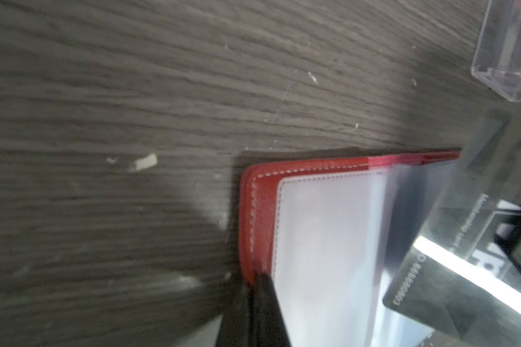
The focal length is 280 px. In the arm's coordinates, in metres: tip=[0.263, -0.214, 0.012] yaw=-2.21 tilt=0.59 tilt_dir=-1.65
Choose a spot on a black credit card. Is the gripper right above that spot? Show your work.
Black credit card: pixel (463, 241)
Where the gripper would land: (238, 289)
Gap right in the image: about 0.076 m
Gap up in the image: about 0.013 m
Image right, in the arm's axes = (cos(yaw), sin(yaw)) = (cos(-2.21), sin(-2.21)) = (-0.597, -0.803)
Image up, in the arm's axes = (-sin(yaw), cos(yaw)) = (0.803, -0.597)
Move = gap right * image right + gap up * image up = 0.076 * (-0.597, -0.803) + 0.013 * (0.803, -0.597) = (-0.035, -0.069) m
Target = tip + move = (0.263, -0.214) + (-0.035, -0.069) = (0.228, -0.283) m
Length of the move = sqrt((-0.035)^2 + (-0.069)^2) = 0.077 m
Lined up (within 0.02 m)? 0.077 >= 0.02, so no
